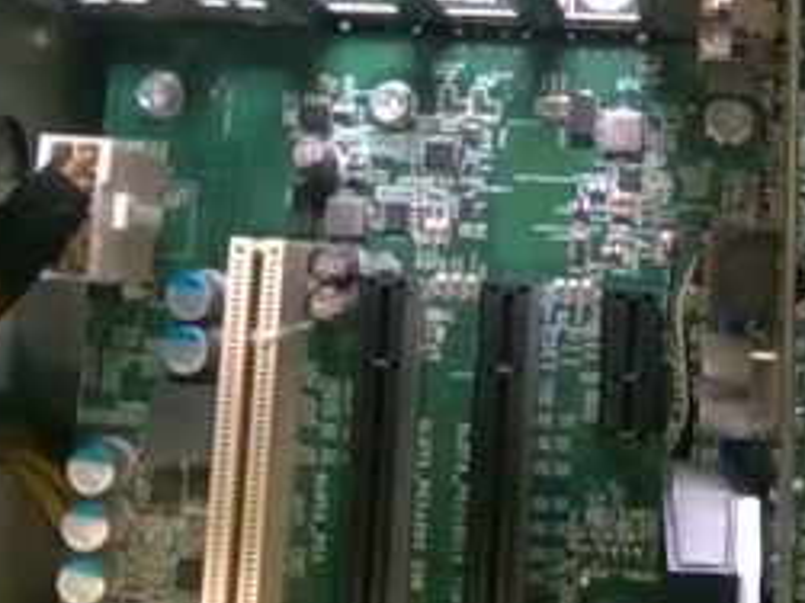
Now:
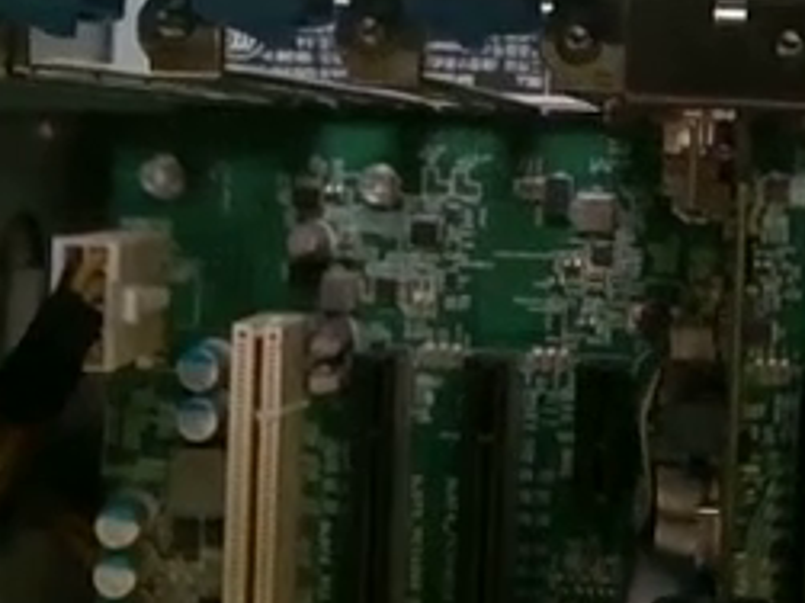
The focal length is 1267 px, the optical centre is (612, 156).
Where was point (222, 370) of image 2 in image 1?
[216, 299]
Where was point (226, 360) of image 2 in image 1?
[220, 288]
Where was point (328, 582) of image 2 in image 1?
[323, 541]
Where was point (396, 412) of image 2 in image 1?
[404, 345]
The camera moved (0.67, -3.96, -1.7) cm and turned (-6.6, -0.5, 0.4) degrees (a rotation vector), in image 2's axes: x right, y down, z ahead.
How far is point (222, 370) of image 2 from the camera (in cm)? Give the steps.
In image 1: (216, 299)
Lens distortion: small
With the camera's turn undone = (216, 299) rotated by (6.6, 0.5, -0.4) degrees = (231, 155)
Shift in y = 155 − 370 = -215 px
Pixels from centre = 155 − 156 = -1 px
Depth = (focal length × move down − pixels from centre × move ahead) ÷ shift = (1267 × (-3.96) − (-1) × (-1.7)) ÷ (-215) = (-5017.32 − 1.7) ÷ (-215) = -5019.02 ÷ (-215) = 23.3 cm
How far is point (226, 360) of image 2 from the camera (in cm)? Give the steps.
In image 1: (220, 288)
Lens distortion: small
With the camera's turn undone = (220, 288) rotated by (6.6, 0.5, -0.4) degrees = (235, 144)
Shift in y = 144 − 360 = -216 px
Pixels from centre = 144 − 156 = -12 px
Depth = (focal length × move down − pixels from centre × move ahead) ÷ shift = (1267 × (-3.96) − (-12) × (-1.7)) ÷ (-216) = (-5017.32 − 20.4) ÷ (-216) = -5037.72 ÷ (-216) = 23.3 cm
